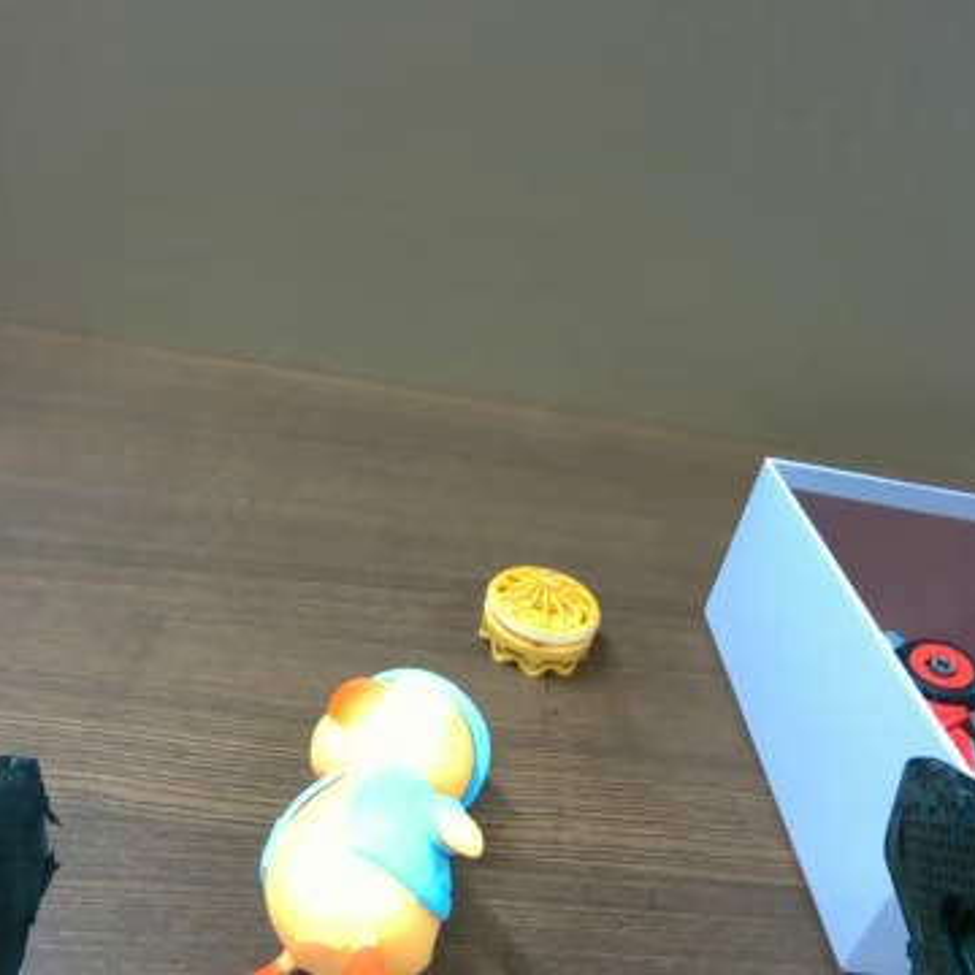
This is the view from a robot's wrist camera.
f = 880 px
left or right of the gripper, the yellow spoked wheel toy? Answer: Right.
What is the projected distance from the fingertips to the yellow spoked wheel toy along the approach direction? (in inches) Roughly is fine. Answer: Around 10 inches.
